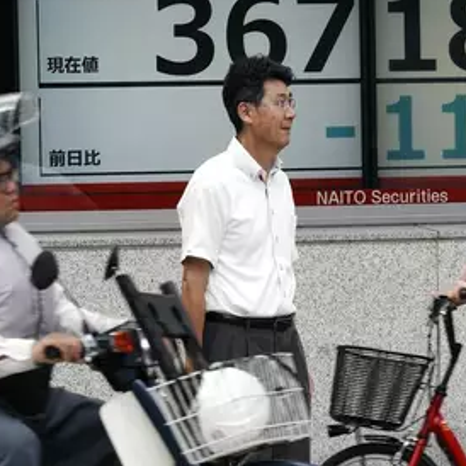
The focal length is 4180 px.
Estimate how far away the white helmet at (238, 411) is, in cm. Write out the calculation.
Edge pixels: (227, 366), (227, 455)
True span ≈ 25.1 cm
Apparent span = 455 − 366 = 89 px
Distance = focal length × true span / apparent span = 4180 × 25.1 / 89 = 1178.9 cm
